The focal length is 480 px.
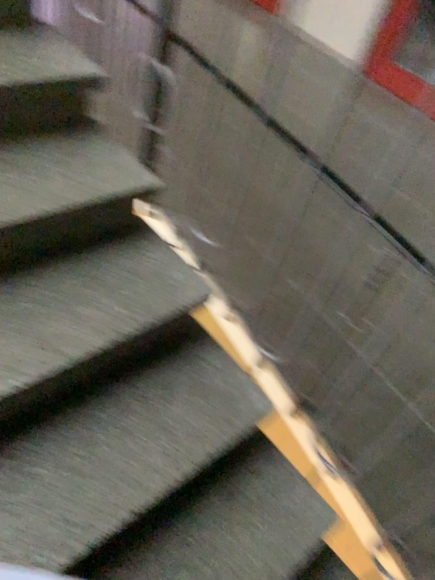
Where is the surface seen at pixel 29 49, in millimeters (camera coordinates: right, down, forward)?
(-515, -644, 1317)

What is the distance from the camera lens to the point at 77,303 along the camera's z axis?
1.15 m

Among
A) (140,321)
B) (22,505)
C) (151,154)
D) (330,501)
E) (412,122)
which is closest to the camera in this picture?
(22,505)

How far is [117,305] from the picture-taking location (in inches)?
45.8

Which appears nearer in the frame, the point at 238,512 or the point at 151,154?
the point at 238,512

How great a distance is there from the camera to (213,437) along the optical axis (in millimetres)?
1175

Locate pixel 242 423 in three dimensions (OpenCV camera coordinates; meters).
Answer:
(0.07, 0.36, 1.23)

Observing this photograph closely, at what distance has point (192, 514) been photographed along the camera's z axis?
1.17 m

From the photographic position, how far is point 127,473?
41.7 inches

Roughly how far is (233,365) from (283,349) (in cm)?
89

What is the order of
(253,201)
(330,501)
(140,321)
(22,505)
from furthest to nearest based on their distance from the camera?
(253,201) → (330,501) → (140,321) → (22,505)

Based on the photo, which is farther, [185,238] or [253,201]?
[253,201]

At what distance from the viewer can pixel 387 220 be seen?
3.18m

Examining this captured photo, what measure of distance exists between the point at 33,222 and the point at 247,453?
0.82 metres

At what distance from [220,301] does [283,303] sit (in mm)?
315

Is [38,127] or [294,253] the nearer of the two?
[38,127]

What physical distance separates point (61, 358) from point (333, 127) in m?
3.55

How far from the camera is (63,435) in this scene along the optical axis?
1075 millimetres

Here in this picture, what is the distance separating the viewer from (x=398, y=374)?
87.5 inches

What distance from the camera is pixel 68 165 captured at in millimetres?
1262

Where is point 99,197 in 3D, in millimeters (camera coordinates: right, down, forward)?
(-300, -222, 1226)

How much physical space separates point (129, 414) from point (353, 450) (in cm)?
114

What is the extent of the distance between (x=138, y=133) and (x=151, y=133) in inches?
4.3
